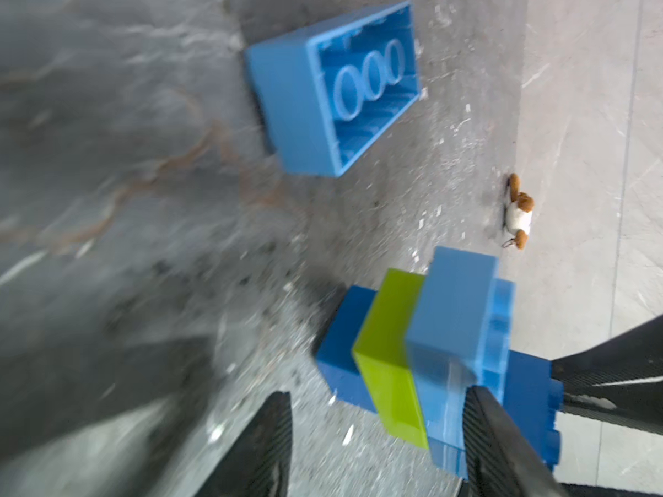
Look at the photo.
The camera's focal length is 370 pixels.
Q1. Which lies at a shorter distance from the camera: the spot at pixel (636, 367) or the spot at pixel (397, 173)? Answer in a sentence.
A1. When the spot at pixel (636, 367) and the spot at pixel (397, 173) are compared by distance to the camera, the closer is the spot at pixel (636, 367).

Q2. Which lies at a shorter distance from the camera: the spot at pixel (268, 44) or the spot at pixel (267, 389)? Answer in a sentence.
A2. When the spot at pixel (268, 44) and the spot at pixel (267, 389) are compared by distance to the camera, the closer is the spot at pixel (268, 44).

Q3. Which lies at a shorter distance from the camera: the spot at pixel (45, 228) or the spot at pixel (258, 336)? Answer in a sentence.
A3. When the spot at pixel (45, 228) and the spot at pixel (258, 336) are compared by distance to the camera, the closer is the spot at pixel (45, 228).

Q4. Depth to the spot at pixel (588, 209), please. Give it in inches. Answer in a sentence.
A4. The distance between the lens and the spot at pixel (588, 209) is 24.0in.

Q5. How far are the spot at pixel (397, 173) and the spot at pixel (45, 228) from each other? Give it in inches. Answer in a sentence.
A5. In the real scene, the spot at pixel (397, 173) and the spot at pixel (45, 228) are separated by 5.7in, point to point.

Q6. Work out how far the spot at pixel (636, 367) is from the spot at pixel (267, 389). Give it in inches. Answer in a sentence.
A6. As the crow flies, the spot at pixel (636, 367) to the spot at pixel (267, 389) is 4.9in.

